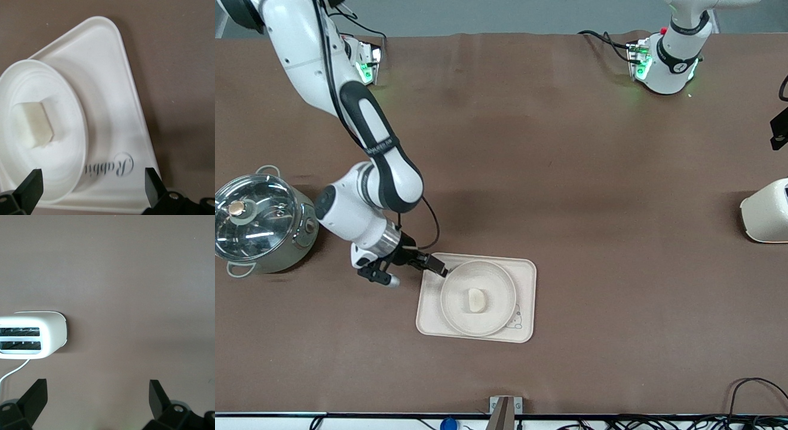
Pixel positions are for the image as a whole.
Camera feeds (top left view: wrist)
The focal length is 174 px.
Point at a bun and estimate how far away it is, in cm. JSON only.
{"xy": [33, 125], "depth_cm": 22.4}
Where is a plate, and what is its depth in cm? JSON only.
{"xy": [64, 116], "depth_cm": 24.1}
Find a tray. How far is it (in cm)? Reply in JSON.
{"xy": [113, 99], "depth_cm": 20.1}
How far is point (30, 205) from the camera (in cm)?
12.2
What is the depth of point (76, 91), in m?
0.23
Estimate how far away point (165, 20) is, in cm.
16.8
